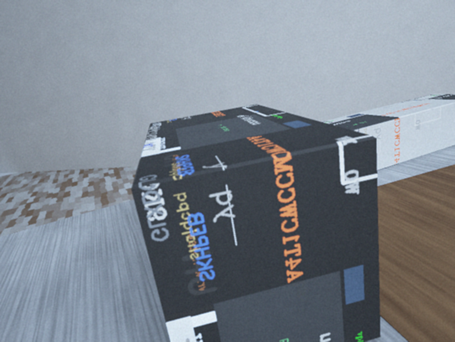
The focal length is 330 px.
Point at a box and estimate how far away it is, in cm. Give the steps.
Pixel: (261, 227)
Edge pixels: (141, 226), (377, 221)
Size in pixels = sqrt((377 - 141)^2 + (226 - 221)^2) = 236 px
Actual size: about 6.9 cm
Distance = focal length * actual size / size in pixels = 330 * 6.9 / 236 = 9.6 cm
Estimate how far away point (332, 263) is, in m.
0.10
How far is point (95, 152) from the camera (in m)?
3.43
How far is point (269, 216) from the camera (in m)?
0.09
